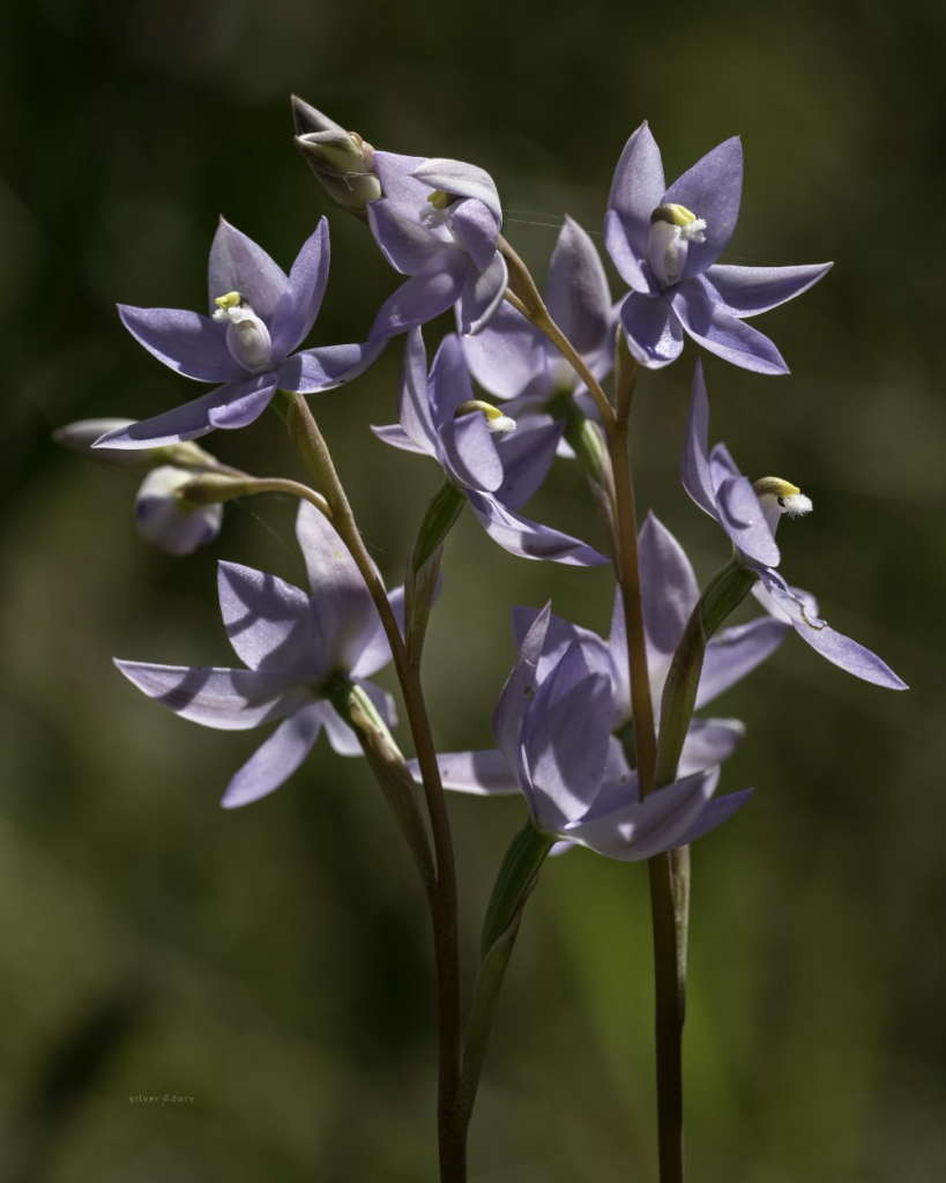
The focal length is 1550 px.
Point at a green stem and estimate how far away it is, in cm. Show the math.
Location: (497, 953)
Endpoints: (456, 1126), (530, 821)
Apparent size = √((530 - 456)² + (1126 - 821)²) = 314 px
Real size ≈ 3.0 cm
Distance = focal length × real size / apparent size = 1550 × 3.0 / 314 = 14.8 cm
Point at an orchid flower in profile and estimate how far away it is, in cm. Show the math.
Location: (581, 756)
Endpoints: (503, 687), (683, 843)
Apparent size = √((683 - 503)² + (843 - 687)²) = 238 px
Real size ≈ 2.2 cm
Distance = focal length × real size / apparent size = 1550 × 2.2 / 238 = 14.3 cm
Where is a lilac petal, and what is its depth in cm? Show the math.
Location: (218, 693)
Endpoints: (121, 672), (308, 700)
Apparent size = √((308 - 121)² + (700 - 672)²) = 189 px
Real size ≈ 1.9 cm
Distance = focal length × real size / apparent size = 1550 × 1.9 / 189 = 15.6 cm
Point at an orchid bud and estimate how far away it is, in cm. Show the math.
Location: (336, 157)
Endpoints: (292, 97), (367, 201)
Apparent size = √((367 - 292)² + (201 - 97)²) = 128 px
Real size ≈ 1.2 cm
Distance = focal length × real size / apparent size = 1550 × 1.2 / 128 = 14.5 cm
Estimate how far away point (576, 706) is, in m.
0.146
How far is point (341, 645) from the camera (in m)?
0.165
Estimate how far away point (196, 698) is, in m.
0.159
